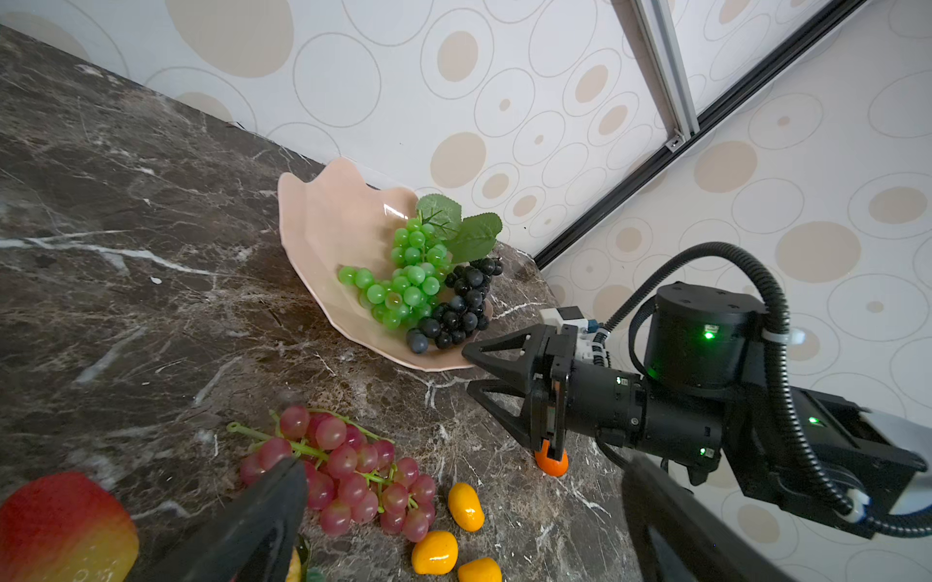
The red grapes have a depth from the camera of 20.8 cm.
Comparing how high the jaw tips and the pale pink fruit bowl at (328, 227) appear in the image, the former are lower.
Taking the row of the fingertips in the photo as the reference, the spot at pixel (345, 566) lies below it.
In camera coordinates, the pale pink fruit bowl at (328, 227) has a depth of 35.0 cm.
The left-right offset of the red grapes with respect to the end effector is 7.1 cm left.
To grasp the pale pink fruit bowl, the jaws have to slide left.
